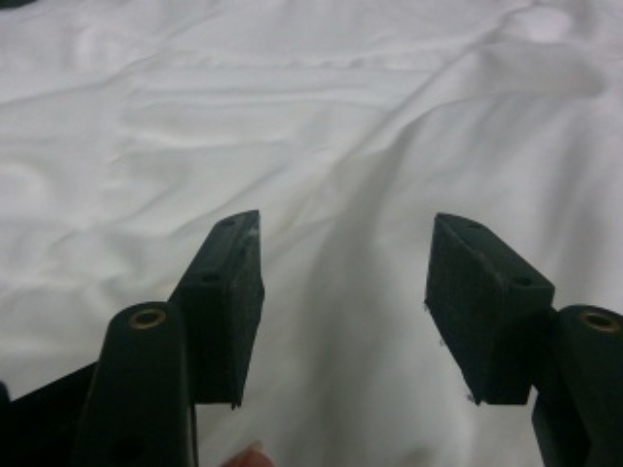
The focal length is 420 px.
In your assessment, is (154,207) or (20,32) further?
(20,32)

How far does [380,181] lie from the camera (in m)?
0.241

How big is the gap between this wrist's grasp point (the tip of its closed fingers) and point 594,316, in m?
0.058

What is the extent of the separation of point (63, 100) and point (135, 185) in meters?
0.088

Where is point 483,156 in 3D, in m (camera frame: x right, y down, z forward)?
(0.103, -0.046, 0.253)

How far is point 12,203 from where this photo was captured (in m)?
0.214

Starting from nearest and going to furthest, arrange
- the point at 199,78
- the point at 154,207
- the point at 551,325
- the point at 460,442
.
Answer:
the point at 551,325 < the point at 460,442 < the point at 154,207 < the point at 199,78

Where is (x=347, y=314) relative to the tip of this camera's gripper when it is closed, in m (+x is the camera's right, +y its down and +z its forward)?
(0.008, 0.029, 0.080)

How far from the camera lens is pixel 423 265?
0.206 meters

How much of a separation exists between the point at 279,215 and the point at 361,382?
0.310 feet

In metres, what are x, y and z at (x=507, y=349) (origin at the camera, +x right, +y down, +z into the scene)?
(0.035, 0.021, 0.076)

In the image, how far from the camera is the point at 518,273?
3.00 inches

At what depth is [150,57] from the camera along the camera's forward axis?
0.287m

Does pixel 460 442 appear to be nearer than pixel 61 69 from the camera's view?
Yes

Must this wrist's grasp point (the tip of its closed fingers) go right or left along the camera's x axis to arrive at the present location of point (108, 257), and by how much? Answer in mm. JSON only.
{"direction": "left", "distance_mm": 106}

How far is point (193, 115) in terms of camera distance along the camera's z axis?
0.259 m

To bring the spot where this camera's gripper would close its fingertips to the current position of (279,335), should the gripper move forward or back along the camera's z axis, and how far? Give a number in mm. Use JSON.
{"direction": "forward", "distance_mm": 77}

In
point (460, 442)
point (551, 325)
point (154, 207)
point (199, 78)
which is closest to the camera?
point (551, 325)

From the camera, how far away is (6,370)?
0.170m

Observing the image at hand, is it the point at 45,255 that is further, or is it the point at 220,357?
the point at 45,255

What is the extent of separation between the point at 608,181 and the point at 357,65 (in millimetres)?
174

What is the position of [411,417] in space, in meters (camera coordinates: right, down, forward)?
(0.040, 0.073, 0.168)

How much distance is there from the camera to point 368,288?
0.199m

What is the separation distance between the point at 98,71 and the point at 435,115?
0.730 feet

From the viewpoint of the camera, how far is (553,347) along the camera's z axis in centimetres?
6.9

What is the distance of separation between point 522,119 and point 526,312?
0.771ft
